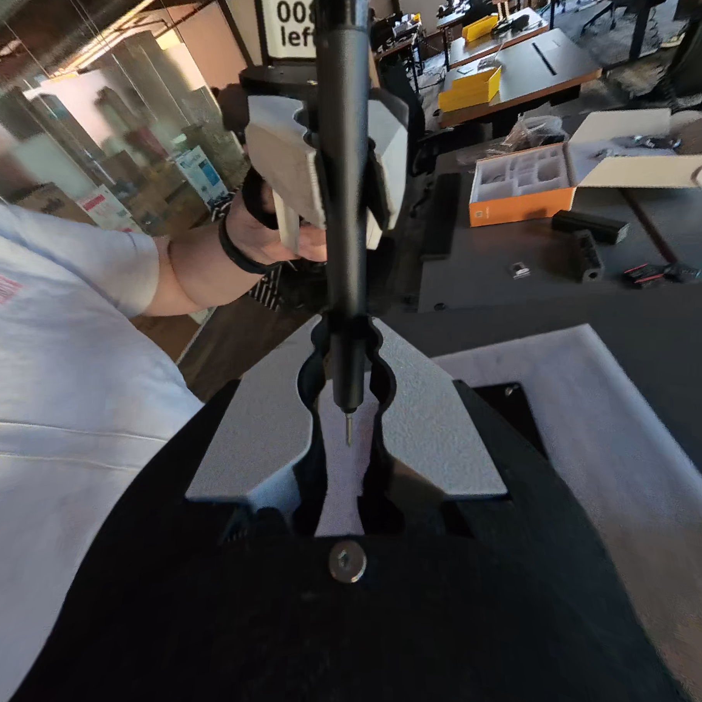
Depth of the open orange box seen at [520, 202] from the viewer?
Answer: 37.7 inches
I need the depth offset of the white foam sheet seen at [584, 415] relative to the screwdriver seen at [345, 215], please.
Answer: 5.4 inches
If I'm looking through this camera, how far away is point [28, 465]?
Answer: 8.7 inches
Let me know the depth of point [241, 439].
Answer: 3.0 inches
